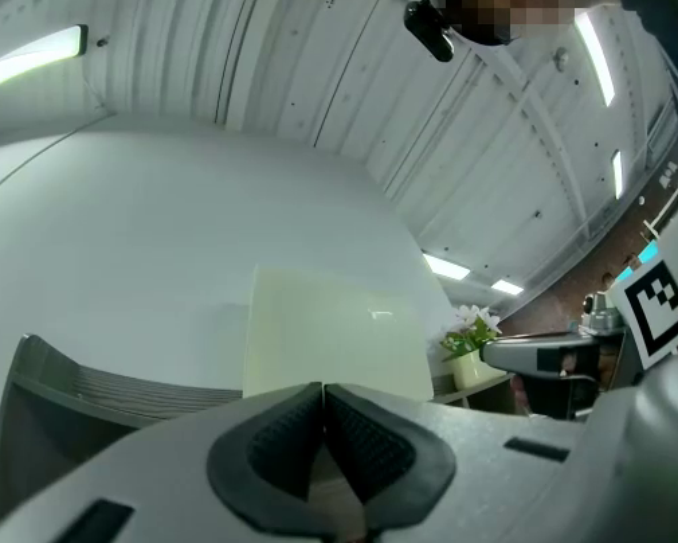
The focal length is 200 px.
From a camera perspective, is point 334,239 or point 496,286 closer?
point 334,239

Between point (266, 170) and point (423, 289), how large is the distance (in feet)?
3.044

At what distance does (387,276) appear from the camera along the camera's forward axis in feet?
2.365

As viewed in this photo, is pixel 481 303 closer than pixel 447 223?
No

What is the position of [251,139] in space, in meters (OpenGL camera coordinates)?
(-0.590, 0.935, -1.218)

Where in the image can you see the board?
(333, 329)

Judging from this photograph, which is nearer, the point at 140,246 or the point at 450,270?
the point at 140,246

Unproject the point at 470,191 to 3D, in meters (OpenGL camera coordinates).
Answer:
(1.572, 0.973, -2.153)

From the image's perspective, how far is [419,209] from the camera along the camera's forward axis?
2261 millimetres

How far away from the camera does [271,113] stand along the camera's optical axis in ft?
4.383

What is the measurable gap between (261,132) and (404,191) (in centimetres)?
148.9

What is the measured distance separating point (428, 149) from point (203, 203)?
1.986 metres

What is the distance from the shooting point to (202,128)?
109.0 centimetres

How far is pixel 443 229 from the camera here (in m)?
2.546

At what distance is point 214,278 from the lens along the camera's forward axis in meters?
0.443

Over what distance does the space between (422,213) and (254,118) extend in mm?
1971

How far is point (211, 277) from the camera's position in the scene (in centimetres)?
44.2

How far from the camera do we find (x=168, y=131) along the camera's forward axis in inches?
35.94
